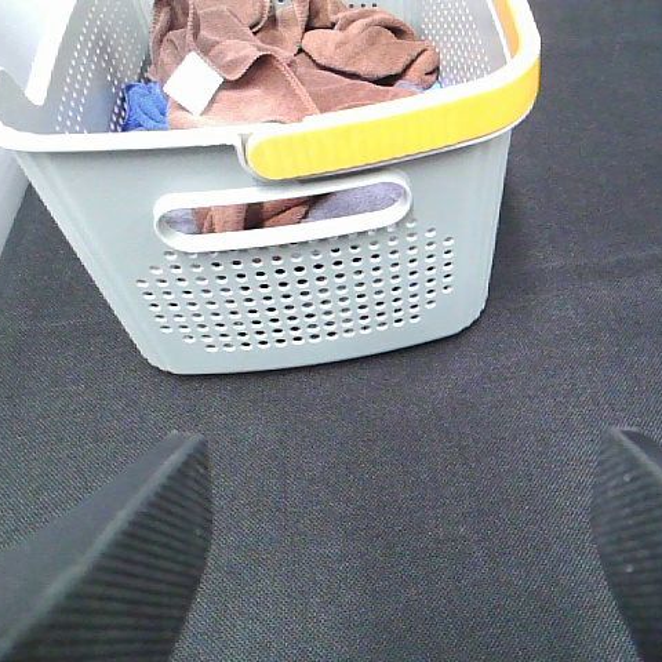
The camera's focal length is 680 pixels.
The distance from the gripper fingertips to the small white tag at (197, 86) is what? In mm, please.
~388 mm.
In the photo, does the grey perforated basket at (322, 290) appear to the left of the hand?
Yes.
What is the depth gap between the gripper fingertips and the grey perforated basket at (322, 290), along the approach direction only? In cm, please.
~25.7 cm.
